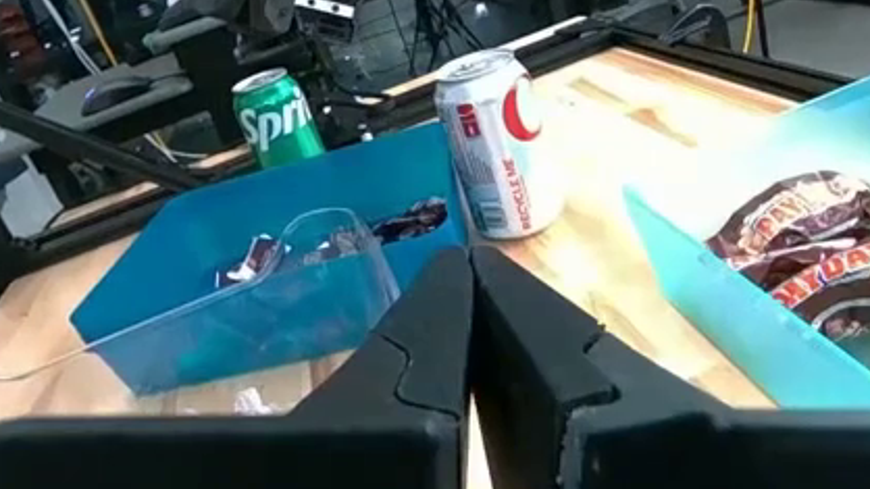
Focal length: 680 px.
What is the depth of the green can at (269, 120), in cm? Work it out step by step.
Real size: about 6.6 cm
Opposite edges: (242, 131), (308, 106)
Size in pixels = sqrt((308 - 242)^2 + (131 - 106)^2) = 71 px
Distance from the camera = focal length * real size / size in pixels = 680 * 6.6 / 71 = 63.2 cm
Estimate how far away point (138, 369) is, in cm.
43.0
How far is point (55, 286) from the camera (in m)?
0.672
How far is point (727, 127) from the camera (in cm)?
51.7
